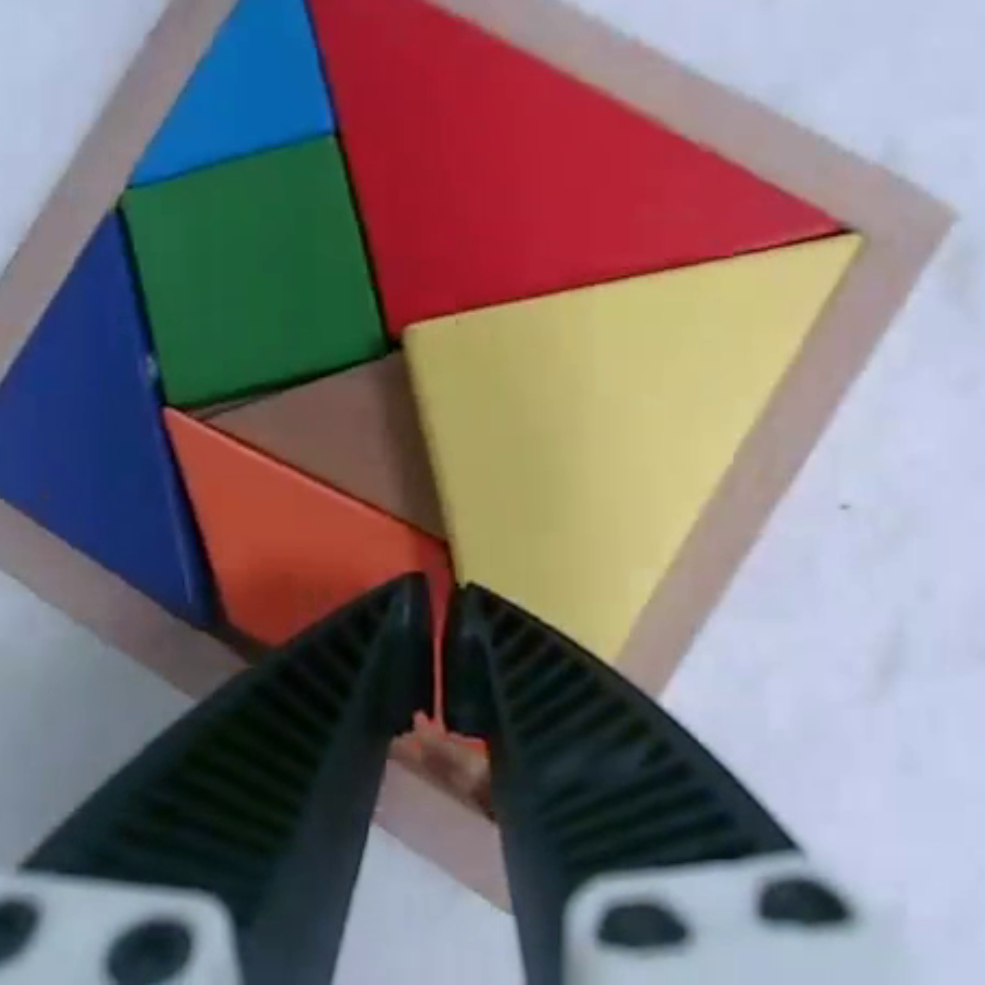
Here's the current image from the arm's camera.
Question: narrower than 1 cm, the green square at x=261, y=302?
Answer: No.

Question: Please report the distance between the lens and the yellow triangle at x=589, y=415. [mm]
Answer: 149 mm.

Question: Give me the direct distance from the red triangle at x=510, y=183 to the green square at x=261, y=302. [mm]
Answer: 44 mm.

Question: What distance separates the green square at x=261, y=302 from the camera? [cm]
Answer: 15.5 cm.

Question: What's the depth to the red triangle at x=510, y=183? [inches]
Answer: 6.0 in.

